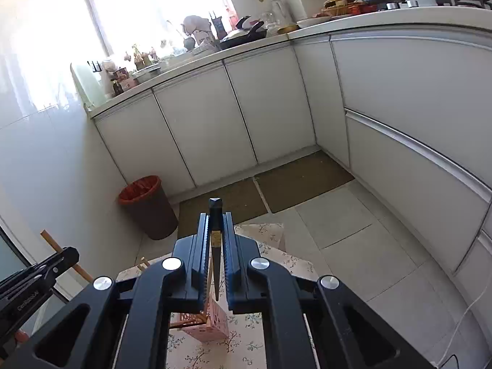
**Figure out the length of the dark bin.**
37.0 cm

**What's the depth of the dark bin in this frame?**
105.9 cm

